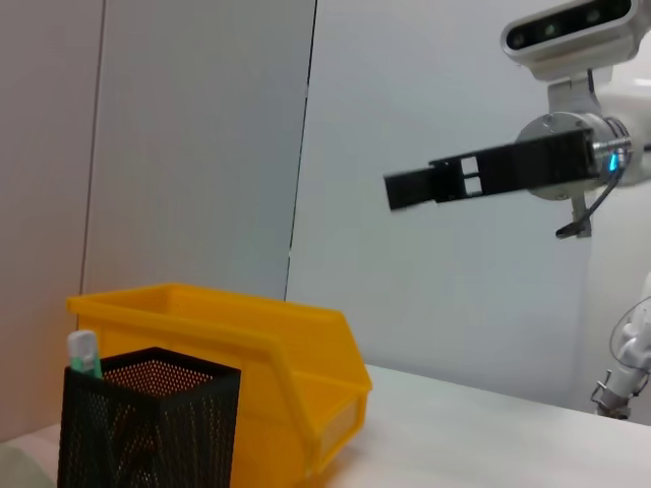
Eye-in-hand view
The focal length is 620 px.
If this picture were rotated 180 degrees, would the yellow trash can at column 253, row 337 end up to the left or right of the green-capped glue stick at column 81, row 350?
left
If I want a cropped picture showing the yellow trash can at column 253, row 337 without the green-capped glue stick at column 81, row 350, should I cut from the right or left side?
left
